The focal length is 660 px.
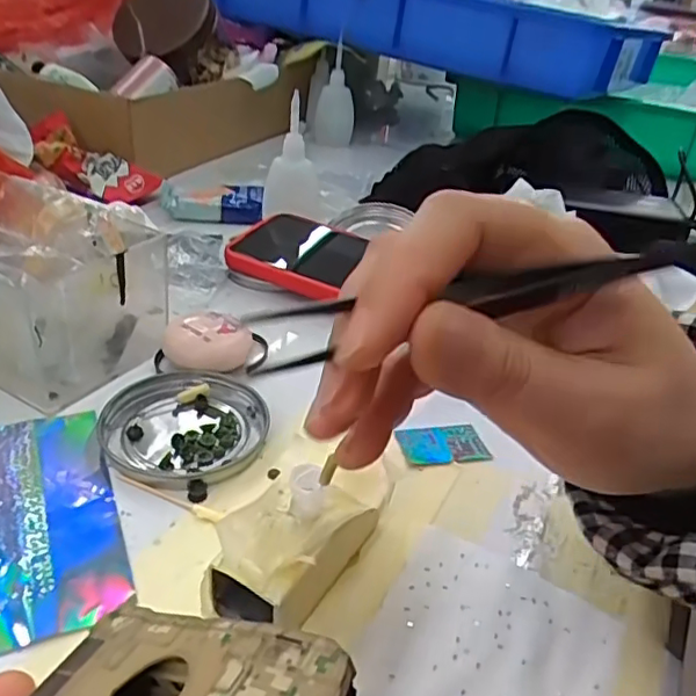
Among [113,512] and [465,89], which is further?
[465,89]

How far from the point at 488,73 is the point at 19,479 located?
57.0 cm

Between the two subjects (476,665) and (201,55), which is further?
(201,55)

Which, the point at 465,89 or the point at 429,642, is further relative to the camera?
the point at 465,89

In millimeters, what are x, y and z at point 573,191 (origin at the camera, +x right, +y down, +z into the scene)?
(188, -130, 550)

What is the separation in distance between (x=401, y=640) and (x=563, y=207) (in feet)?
1.275

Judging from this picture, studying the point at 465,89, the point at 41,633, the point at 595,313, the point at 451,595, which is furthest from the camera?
the point at 465,89

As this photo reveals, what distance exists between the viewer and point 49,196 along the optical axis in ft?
1.246

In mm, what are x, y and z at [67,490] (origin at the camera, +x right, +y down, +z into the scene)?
(-122, 62, 287)

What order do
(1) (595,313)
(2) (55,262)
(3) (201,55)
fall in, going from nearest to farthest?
(1) (595,313), (2) (55,262), (3) (201,55)

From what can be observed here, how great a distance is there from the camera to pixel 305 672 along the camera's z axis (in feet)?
0.462

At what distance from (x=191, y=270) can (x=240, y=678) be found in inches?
13.62

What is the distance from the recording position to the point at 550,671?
238 mm

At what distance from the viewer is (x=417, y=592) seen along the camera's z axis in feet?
0.860

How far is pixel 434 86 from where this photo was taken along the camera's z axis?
1.117 metres

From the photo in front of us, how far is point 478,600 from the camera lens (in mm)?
262

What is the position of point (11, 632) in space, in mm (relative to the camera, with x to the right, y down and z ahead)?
(-118, 100, 231)

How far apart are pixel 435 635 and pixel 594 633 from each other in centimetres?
6.2

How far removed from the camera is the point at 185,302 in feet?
1.409

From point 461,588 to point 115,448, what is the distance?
0.172 meters

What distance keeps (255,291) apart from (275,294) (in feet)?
0.055

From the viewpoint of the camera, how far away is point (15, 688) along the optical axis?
18.7 cm

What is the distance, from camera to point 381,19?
2.204 feet
